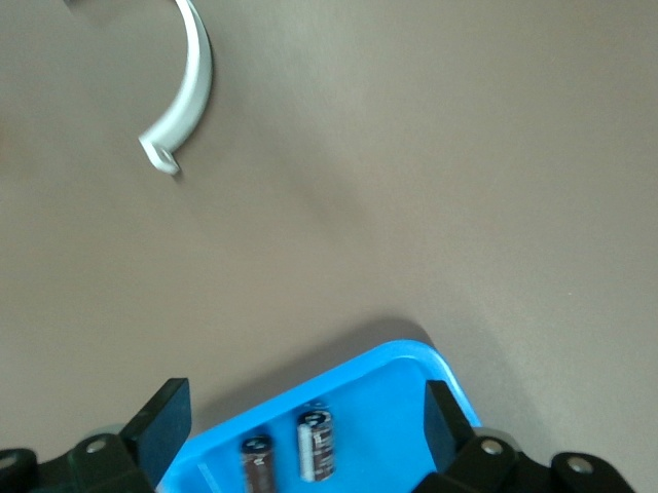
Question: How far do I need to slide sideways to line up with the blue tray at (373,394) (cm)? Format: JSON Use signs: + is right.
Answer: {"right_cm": 4.5}

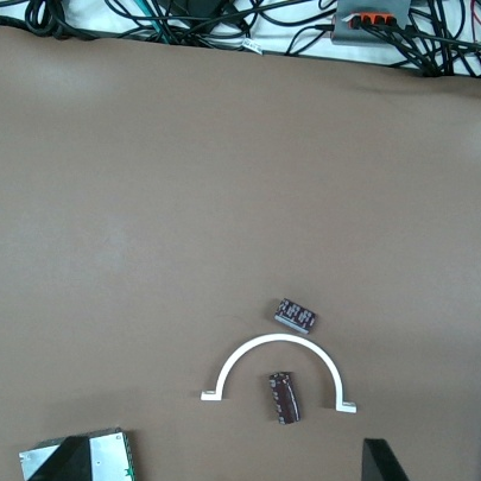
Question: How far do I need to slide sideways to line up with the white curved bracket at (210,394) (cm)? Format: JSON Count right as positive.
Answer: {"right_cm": -4.7}

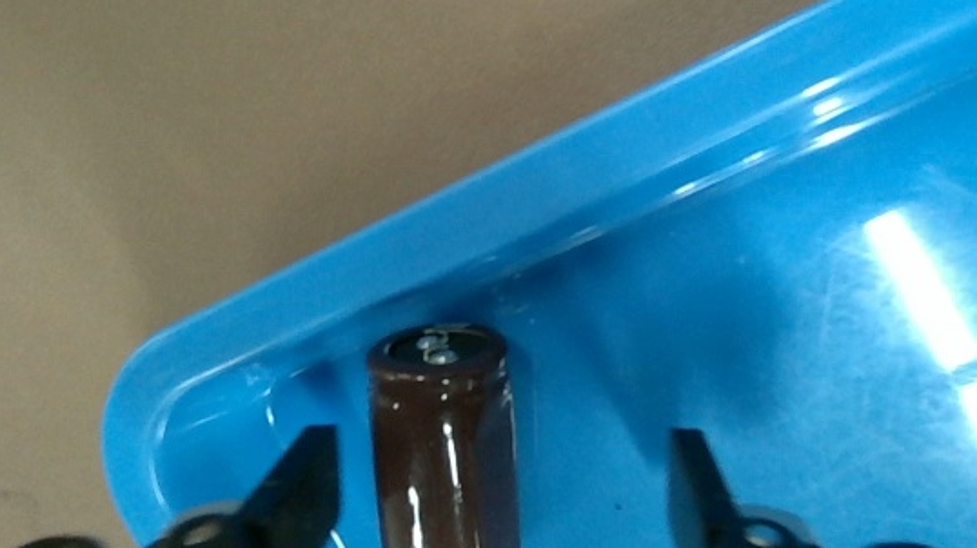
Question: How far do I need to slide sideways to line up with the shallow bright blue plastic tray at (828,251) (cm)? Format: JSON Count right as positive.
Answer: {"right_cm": 6.8}

